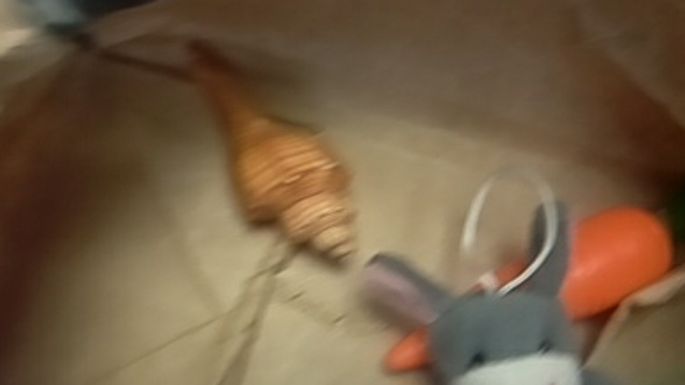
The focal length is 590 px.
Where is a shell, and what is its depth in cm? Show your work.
Pixel: (290, 182)
Endpoints: (237, 191), (290, 126)
Span in pixels = √((290 - 237)² + (191 - 126)²) = 84 px
Physical span ≈ 2.6 cm
Distance = focal length × physical span / span in pixels = 590 × 2.6 / 84 = 18.3 cm
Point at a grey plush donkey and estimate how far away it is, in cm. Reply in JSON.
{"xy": [504, 355], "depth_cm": 14.8}
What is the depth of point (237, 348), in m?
0.193
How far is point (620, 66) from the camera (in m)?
0.164
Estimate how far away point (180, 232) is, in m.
0.200
